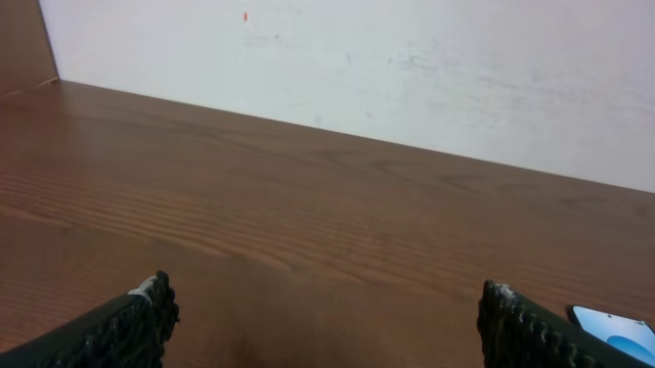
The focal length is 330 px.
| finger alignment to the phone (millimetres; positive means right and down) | 277, 188 |
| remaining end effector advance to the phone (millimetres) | 145 |
